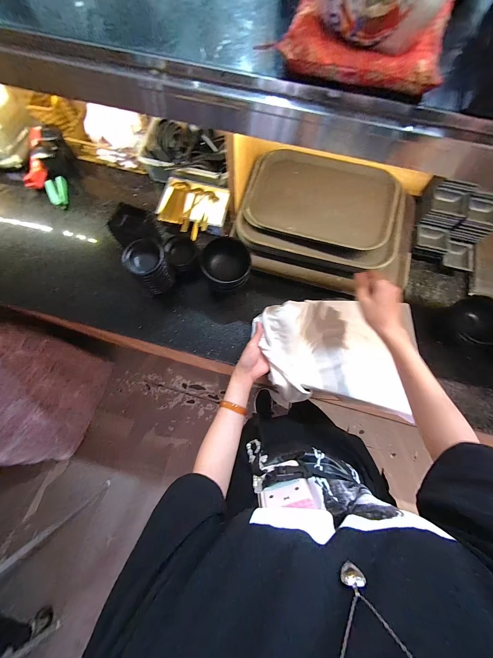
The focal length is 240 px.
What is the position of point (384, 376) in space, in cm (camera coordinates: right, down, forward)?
(30.7, 10.5, 53.0)

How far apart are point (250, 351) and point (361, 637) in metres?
0.40

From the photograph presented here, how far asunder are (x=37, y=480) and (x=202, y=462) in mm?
1393

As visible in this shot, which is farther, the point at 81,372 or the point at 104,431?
the point at 104,431

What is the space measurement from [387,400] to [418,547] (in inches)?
13.44

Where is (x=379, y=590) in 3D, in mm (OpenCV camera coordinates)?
(102, 200, 182)

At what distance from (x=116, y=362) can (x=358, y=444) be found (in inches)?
48.32

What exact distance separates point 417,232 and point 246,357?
0.53 meters

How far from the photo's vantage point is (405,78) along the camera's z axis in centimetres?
29.0

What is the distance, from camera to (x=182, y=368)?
1319mm

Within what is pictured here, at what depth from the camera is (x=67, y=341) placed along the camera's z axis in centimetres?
105.5

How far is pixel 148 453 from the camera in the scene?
4.086 feet

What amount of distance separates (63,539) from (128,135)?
158.8cm

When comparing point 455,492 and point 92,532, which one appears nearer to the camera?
point 455,492

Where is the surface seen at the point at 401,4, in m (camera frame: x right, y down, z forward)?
(0.173, -0.361, 0.265)

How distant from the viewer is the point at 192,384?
131.4 cm

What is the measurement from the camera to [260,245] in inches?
23.53

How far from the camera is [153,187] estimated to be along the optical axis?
67.4 cm

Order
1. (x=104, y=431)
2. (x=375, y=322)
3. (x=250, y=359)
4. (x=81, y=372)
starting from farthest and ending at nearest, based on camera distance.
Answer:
(x=104, y=431) → (x=81, y=372) → (x=250, y=359) → (x=375, y=322)

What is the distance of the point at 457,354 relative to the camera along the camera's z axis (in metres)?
0.56

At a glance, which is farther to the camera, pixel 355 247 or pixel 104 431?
pixel 104 431

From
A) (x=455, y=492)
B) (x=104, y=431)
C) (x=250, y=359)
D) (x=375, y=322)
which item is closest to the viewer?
(x=455, y=492)

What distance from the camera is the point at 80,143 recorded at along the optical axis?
0.65 m
